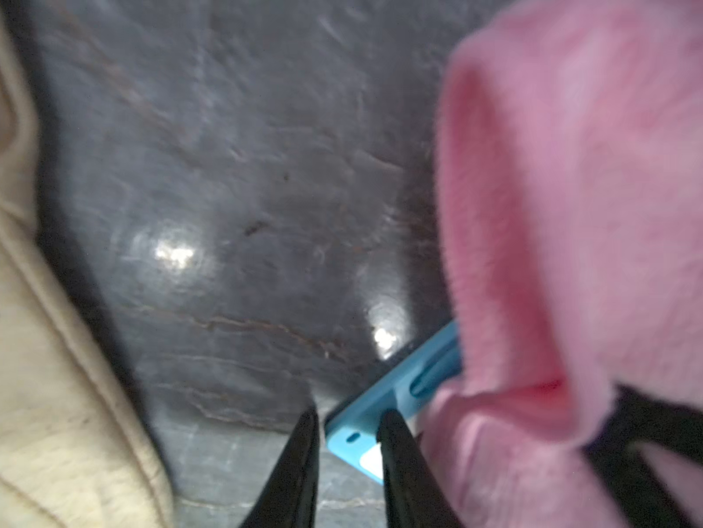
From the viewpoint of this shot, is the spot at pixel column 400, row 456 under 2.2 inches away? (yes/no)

no

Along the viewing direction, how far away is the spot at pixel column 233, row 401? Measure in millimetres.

86 millimetres

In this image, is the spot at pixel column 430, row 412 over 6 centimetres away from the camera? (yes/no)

yes

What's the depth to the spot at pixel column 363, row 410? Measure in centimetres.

9.2 centimetres

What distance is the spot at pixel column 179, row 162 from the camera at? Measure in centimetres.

5.9 centimetres

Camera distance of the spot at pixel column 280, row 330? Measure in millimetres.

80 millimetres

